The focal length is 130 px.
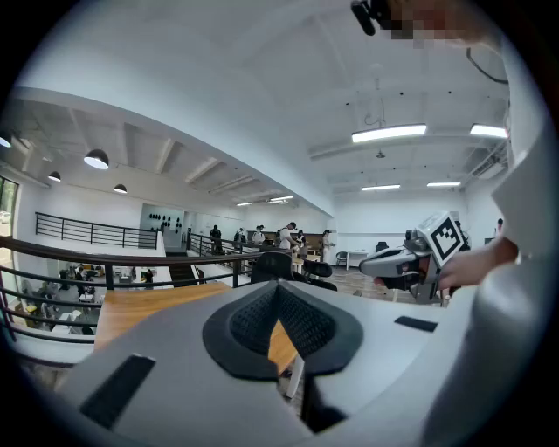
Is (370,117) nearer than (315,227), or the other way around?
(370,117)

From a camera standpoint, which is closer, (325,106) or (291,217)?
(325,106)

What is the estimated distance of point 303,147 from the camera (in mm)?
3367

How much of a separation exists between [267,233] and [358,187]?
5.074 metres

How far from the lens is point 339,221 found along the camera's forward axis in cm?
571.9

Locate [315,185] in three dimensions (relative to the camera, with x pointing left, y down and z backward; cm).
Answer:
(-115.1, -106.0, -395.6)

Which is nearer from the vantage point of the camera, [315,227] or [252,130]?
[252,130]

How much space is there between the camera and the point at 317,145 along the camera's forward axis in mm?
3276

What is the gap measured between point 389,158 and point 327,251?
421.2 centimetres

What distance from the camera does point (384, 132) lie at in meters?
1.508

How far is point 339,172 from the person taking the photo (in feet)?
14.576

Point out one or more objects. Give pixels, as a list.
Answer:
- tabletop (148,308)

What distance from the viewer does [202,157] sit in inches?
161.67

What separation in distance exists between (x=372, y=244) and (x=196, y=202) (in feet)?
29.077

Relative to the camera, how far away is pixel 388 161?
10.592ft

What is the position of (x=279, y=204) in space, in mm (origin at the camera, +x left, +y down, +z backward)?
(-14, -798, -7076)

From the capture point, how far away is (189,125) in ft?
3.316

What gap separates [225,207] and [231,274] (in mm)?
6169
